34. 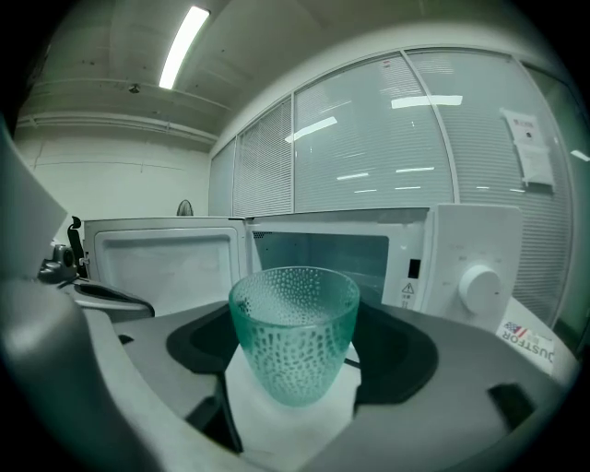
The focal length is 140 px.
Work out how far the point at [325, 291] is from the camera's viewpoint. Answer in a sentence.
The camera's distance to the point at [325, 291] comes out to 99 mm.
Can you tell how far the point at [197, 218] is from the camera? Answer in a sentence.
The point at [197, 218] lies at roughly 243 mm from the camera.
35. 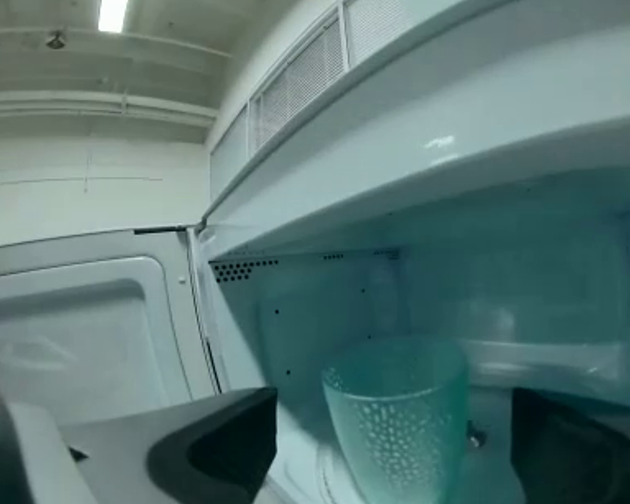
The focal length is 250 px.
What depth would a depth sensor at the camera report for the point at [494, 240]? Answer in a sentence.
The distance between the lens and the point at [494, 240] is 244 mm.
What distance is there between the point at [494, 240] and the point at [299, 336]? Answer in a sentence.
The straight-line distance between the point at [494, 240] and the point at [299, 336] is 249 mm.
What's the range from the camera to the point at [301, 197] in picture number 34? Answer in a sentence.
Looking through the camera, the point at [301, 197] in picture number 34 is about 1058 mm away.
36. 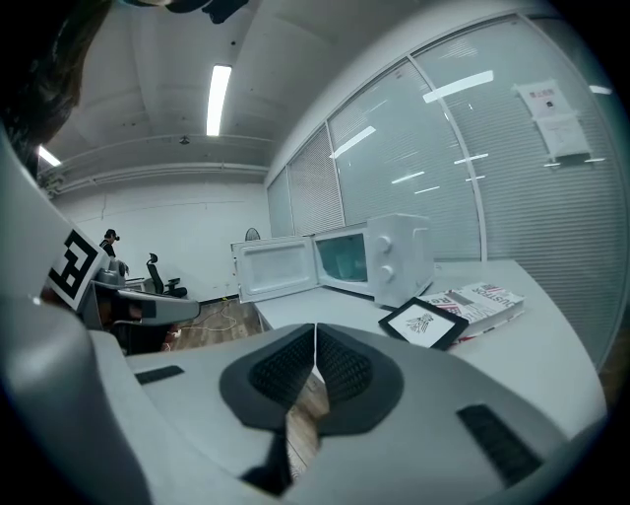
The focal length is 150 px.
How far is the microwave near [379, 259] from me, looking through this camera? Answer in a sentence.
The depth at the microwave near [379, 259] is 375 mm.
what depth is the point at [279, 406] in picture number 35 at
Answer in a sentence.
Along the camera's viewing axis, the point at [279, 406] in picture number 35 is 212 mm out.
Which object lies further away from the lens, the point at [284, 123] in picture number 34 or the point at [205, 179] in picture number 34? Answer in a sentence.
As for the point at [284, 123] in picture number 34 and the point at [205, 179] in picture number 34, the farther away is the point at [205, 179] in picture number 34.
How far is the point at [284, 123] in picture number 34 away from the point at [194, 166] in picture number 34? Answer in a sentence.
A straight line from the point at [284, 123] in picture number 34 to the point at [194, 166] in picture number 34 would be 2240 mm long.
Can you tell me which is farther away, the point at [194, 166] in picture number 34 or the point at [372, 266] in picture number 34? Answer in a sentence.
Of the point at [194, 166] in picture number 34 and the point at [372, 266] in picture number 34, the more remote from the camera is the point at [194, 166] in picture number 34.
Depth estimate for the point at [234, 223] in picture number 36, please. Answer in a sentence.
The photo places the point at [234, 223] in picture number 36 at a depth of 2940 mm.
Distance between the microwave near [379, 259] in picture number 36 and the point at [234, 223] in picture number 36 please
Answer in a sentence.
The microwave near [379, 259] in picture number 36 and the point at [234, 223] in picture number 36 are 3256 mm apart.
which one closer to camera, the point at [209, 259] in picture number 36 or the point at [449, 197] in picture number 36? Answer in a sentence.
Between the point at [209, 259] in picture number 36 and the point at [449, 197] in picture number 36, the one more in the foreground is the point at [449, 197] in picture number 36.
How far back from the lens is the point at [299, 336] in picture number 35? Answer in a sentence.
The depth at the point at [299, 336] in picture number 35 is 240 mm.
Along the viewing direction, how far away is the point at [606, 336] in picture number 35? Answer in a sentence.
The point at [606, 336] in picture number 35 has a depth from the camera of 138 mm.
